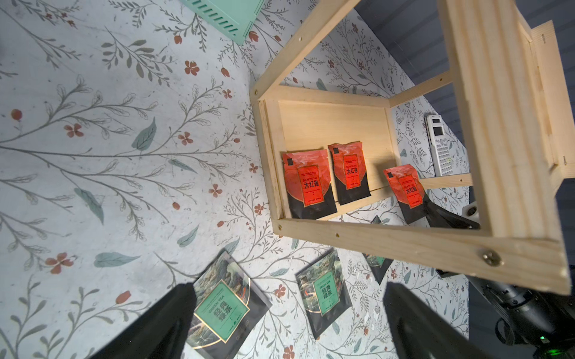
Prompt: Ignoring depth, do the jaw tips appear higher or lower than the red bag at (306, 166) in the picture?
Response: Lower.

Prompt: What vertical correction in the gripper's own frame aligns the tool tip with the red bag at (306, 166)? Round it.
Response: 2 cm down.

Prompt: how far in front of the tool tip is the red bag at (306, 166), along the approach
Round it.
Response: Around 19 cm.

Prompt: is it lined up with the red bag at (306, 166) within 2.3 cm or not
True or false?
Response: False.

